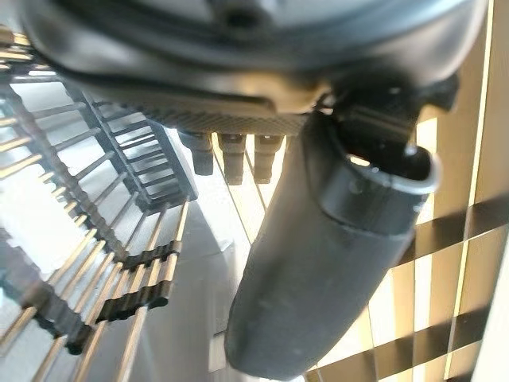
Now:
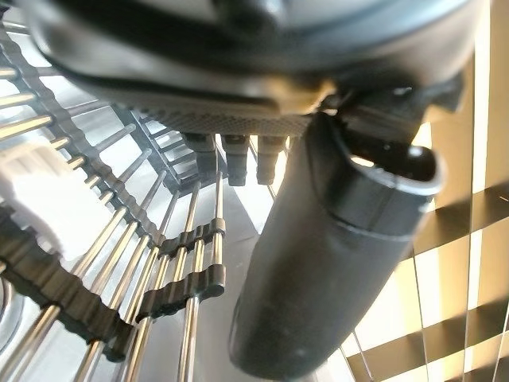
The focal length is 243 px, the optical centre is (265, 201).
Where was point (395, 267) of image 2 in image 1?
on the gripper
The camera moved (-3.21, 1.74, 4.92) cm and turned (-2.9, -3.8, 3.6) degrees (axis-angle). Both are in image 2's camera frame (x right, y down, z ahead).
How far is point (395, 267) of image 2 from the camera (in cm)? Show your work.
Match in image 1: it moves with the camera, so can't triangulate
Estimated depth ≈ 5.8 cm
